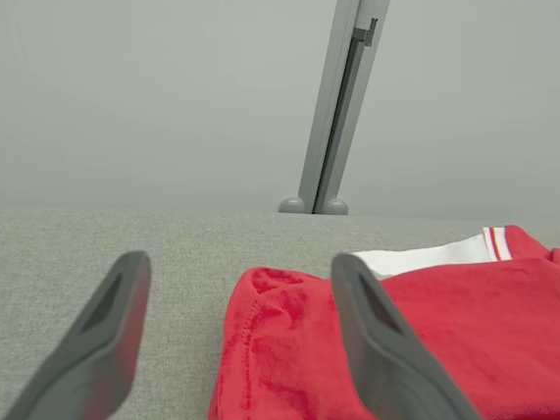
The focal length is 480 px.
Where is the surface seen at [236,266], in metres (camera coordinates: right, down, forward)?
(-0.030, 0.039, 0.326)

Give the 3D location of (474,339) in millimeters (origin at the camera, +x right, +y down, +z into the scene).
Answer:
(97, 65, 242)

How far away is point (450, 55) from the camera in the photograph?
0.681 metres

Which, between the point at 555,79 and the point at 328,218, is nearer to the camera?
the point at 328,218

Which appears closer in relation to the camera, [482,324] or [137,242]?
[482,324]

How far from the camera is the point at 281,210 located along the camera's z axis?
0.746 metres

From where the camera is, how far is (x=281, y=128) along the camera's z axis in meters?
0.680

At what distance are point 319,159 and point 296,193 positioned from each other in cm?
6.2

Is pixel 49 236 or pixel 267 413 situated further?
pixel 49 236

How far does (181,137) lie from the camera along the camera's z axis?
2.156 ft

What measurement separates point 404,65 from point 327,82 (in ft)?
0.358

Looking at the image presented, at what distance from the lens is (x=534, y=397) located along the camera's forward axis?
20.8 cm

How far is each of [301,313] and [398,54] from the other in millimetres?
518

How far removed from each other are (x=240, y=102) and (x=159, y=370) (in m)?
0.476

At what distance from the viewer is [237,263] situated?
329 millimetres

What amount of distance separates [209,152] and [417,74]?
309 millimetres

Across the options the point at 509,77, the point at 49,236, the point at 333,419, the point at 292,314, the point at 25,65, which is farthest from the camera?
the point at 509,77

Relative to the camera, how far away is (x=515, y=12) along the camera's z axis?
66.9 centimetres

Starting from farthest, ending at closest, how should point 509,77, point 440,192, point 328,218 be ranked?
point 440,192
point 509,77
point 328,218

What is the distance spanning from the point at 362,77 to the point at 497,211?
0.347 meters

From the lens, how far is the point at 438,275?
27.3 centimetres

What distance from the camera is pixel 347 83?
2.243ft

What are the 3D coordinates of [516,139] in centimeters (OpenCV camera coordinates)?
(36.5, -10.8, 76.6)
